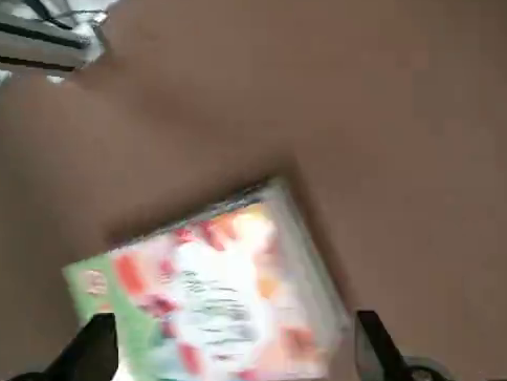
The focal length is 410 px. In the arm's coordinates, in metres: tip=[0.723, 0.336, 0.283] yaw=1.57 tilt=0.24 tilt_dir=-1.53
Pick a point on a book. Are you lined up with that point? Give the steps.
Book: at (224, 301)
Going straight down, the gripper lands at: (318, 192)
Offset right in the image ≈ -0.085 m
Offset up in the image ≈ -0.104 m
Image right, in the arm's axes = (cos(yaw), sin(yaw)) = (cos(1.57), sin(1.57)) = (0.001, 1.000)
Image up, in the arm's axes = (-sin(yaw), cos(yaw)) = (-1.000, 0.001)
Move = offset right * image right + offset up * image up = -0.085 * (0.001, 1.000) + (-0.104) * (-1.000, 0.001) = (0.104, -0.085) m
Goal = tip + move = (0.723, 0.336) + (0.104, -0.085) = (0.827, 0.251) m
Distance to move = sqrt(0.104^2 + (-0.085)^2) = 0.134 m
Lined up (within 0.02 m)? 0.134 >= 0.02, so no
